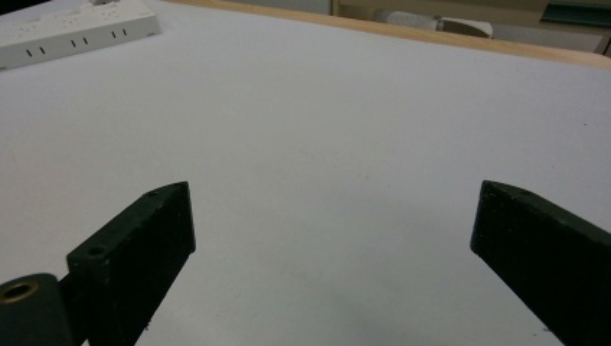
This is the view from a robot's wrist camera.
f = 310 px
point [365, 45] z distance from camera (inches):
13.8
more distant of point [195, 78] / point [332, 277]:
point [195, 78]
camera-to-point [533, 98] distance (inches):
10.2
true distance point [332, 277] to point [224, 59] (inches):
10.7
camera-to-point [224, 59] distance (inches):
13.3
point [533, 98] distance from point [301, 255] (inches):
9.4
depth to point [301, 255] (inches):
6.5
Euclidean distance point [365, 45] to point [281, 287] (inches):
11.4
